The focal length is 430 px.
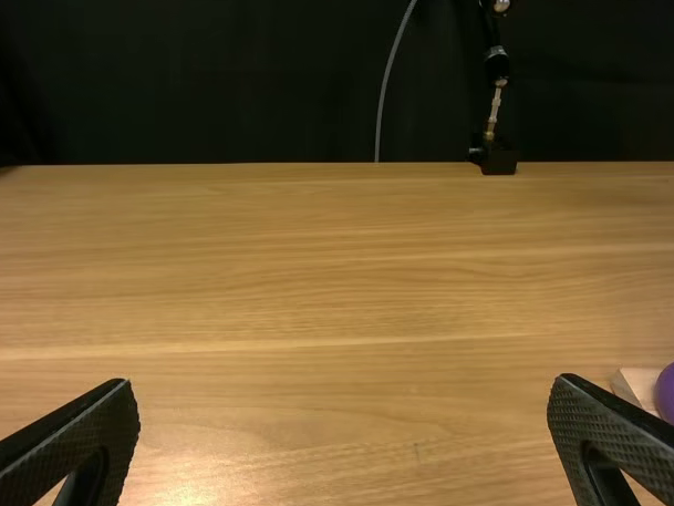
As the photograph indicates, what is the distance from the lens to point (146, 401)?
26.6 centimetres

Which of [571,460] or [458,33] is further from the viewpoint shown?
[458,33]

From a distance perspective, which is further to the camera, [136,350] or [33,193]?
[33,193]

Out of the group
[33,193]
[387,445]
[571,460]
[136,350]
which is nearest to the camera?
[571,460]

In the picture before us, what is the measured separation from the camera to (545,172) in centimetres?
59.8

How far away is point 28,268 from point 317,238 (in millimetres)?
261

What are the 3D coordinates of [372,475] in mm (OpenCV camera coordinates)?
(19, 118, 230)

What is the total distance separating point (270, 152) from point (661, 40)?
2.083ft

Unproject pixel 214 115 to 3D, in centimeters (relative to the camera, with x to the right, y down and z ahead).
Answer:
(-18.6, -20.8, 64.9)

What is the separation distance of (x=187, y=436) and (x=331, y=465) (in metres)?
0.083

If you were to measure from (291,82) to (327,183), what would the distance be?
0.640 feet

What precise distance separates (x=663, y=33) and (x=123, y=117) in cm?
83.6

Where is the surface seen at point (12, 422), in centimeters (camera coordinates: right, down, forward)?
(-18.9, 9.9, 25.1)

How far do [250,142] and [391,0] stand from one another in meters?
0.288

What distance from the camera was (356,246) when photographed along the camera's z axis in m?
0.423

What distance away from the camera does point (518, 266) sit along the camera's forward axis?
15.82 inches

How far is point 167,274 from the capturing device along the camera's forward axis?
0.378 m

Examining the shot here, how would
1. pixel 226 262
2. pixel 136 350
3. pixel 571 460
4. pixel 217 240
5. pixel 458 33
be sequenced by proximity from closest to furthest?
pixel 571 460, pixel 136 350, pixel 226 262, pixel 217 240, pixel 458 33

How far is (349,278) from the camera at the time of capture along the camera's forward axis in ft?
1.242

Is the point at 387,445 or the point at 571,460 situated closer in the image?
the point at 571,460

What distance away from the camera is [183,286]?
363mm

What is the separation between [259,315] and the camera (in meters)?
0.336

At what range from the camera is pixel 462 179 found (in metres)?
0.568
